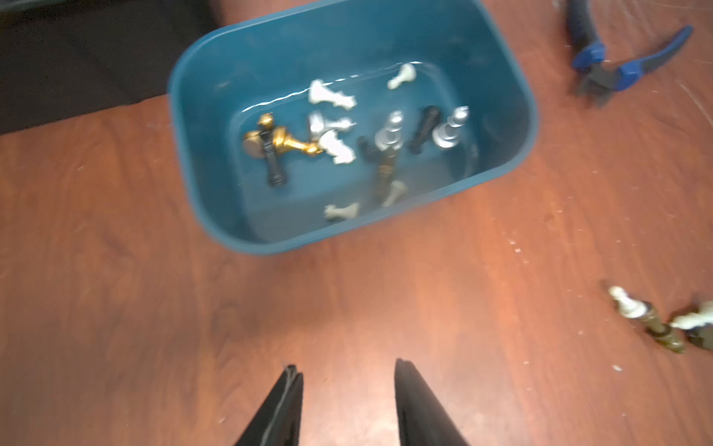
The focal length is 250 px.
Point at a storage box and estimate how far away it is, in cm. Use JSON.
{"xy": [270, 47], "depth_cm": 20.3}
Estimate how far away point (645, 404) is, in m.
0.197
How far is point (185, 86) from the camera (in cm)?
18.1
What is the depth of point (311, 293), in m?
0.216
